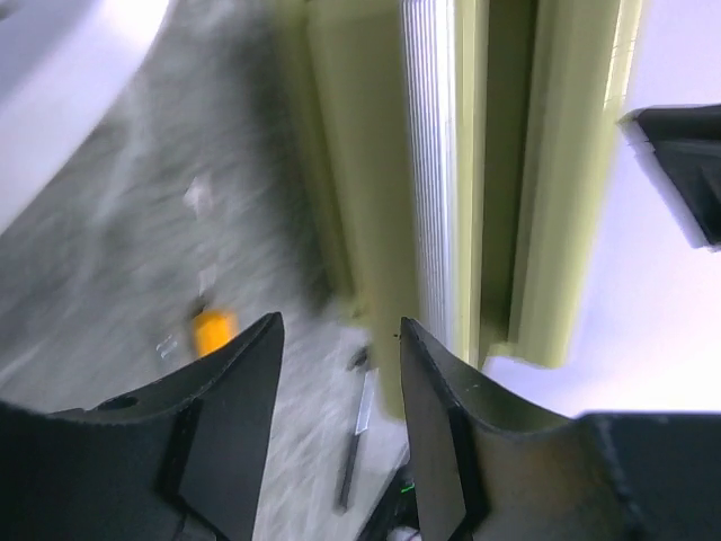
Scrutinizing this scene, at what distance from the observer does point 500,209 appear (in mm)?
288

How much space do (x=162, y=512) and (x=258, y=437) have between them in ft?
0.16

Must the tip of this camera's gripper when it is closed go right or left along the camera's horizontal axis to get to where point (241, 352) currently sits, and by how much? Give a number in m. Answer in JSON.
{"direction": "left", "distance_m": 0.022}

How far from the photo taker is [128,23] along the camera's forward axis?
75mm

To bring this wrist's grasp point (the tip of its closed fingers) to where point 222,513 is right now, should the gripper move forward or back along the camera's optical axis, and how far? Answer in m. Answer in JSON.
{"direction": "back", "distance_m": 0.065}

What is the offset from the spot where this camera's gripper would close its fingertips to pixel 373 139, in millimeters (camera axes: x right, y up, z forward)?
(11, 68, 15)

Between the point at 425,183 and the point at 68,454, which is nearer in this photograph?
the point at 68,454

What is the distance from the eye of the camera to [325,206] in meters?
0.30

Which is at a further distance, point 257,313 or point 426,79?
point 257,313

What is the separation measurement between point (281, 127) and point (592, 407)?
2.535 feet

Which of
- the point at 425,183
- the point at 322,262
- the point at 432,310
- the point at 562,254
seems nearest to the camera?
the point at 425,183

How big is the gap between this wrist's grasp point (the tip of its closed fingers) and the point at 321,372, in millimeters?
227

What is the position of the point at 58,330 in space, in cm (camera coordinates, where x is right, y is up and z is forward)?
(-11.0, -2.1, 16.0)

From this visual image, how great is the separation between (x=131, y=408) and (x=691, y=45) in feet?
2.03

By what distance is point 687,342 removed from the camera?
69.8 cm

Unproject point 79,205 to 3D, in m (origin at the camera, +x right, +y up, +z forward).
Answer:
(-0.103, 0.025, 0.160)

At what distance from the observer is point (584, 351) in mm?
768

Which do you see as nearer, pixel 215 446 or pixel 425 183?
pixel 215 446

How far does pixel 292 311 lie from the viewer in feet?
1.01

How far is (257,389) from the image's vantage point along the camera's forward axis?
11.1 centimetres

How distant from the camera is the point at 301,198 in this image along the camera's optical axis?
0.979ft

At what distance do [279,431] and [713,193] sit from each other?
0.32 m

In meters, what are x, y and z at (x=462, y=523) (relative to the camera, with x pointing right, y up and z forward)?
(0.016, -0.039, 0.068)

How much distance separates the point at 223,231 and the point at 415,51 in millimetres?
144

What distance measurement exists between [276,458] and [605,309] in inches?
25.06

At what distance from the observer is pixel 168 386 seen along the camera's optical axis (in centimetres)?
8.5

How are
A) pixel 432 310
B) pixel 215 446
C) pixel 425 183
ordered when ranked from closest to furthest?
1. pixel 215 446
2. pixel 425 183
3. pixel 432 310
